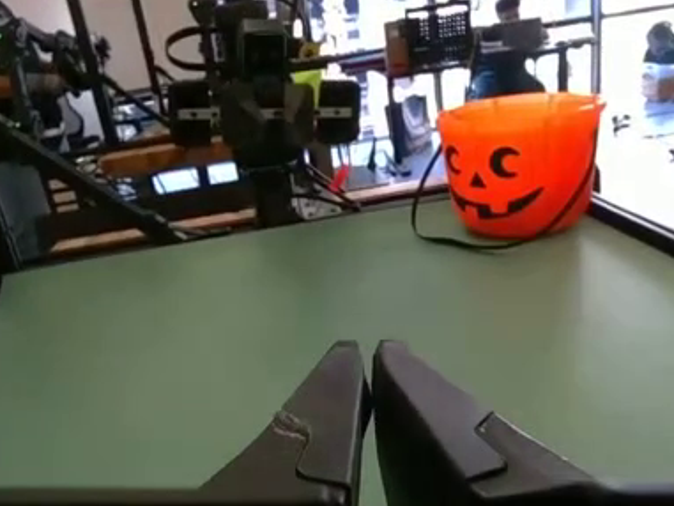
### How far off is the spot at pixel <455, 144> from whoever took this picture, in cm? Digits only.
60.0

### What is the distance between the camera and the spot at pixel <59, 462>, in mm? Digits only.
379

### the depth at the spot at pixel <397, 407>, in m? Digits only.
0.085

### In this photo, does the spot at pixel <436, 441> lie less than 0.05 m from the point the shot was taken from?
No

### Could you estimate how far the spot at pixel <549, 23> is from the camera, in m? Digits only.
2.995

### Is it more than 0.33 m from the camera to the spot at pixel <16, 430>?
Yes

